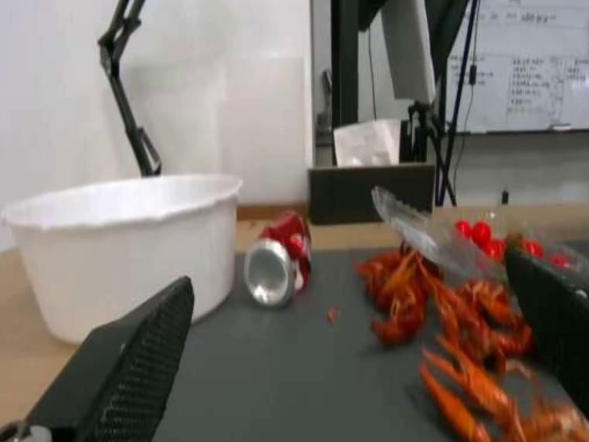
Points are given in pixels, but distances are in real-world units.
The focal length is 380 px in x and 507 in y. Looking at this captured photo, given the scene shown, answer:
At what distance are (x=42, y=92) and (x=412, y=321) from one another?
31.51 inches

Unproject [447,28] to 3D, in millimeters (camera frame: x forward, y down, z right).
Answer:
(1265, -490, 521)

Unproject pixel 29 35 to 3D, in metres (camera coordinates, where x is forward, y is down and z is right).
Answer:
(0.756, -0.268, -0.509)

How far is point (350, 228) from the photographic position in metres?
0.64

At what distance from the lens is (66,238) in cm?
29.8

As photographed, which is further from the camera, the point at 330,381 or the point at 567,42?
the point at 567,42

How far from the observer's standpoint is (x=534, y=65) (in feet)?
7.40

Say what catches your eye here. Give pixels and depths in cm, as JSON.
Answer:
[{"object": "can", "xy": [279, 261], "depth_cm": 35.9}]

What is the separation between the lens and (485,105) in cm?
231.6

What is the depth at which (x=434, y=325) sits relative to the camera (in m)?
0.32

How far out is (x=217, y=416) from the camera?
0.24 m

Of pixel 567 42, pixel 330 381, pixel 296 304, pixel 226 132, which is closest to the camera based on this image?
pixel 330 381

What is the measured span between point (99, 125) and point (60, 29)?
0.15 m

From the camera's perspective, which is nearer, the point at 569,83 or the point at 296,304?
the point at 296,304

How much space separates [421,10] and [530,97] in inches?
62.76

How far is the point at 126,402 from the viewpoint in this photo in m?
0.08

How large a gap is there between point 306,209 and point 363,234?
15.7 cm

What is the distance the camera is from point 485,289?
0.32m
